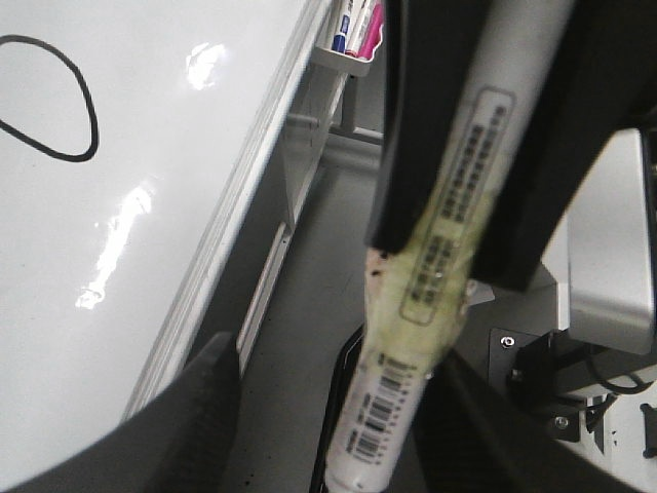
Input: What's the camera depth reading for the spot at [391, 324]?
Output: The spot at [391, 324] sits about 9.1cm away.
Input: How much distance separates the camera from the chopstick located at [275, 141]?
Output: I can't spot any chopstick.
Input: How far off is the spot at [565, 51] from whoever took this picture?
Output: 7.5cm or so.
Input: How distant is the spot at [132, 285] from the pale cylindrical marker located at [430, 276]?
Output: Somewhere around 21.5cm.
